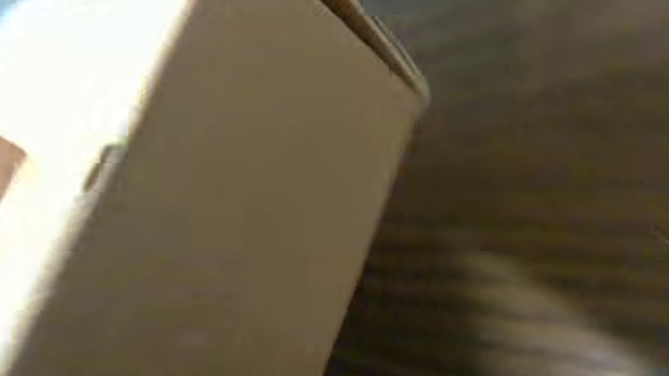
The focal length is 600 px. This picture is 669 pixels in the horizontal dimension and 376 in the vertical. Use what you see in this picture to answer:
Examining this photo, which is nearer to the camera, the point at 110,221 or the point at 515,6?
the point at 110,221

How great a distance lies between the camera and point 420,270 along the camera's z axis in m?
0.13

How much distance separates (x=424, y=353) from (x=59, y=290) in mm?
90

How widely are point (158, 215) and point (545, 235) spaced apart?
0.07m

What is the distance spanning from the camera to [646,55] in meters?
0.10

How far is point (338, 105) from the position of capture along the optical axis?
3.32 inches

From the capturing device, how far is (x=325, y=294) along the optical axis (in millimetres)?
87

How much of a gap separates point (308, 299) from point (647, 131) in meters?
0.06

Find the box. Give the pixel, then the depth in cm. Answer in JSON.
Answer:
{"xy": [125, 303], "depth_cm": 6.7}

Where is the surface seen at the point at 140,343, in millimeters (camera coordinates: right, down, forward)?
(-22, 18, 68)

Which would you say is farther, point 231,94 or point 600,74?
point 600,74

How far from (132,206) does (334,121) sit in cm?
3.1

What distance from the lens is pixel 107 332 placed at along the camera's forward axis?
6.6 cm

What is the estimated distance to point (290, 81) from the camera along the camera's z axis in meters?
0.08

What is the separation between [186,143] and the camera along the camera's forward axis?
0.07 metres

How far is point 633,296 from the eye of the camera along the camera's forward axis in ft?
0.32

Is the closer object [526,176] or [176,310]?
[176,310]

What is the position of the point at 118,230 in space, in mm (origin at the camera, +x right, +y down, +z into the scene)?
(-23, 5, 65)
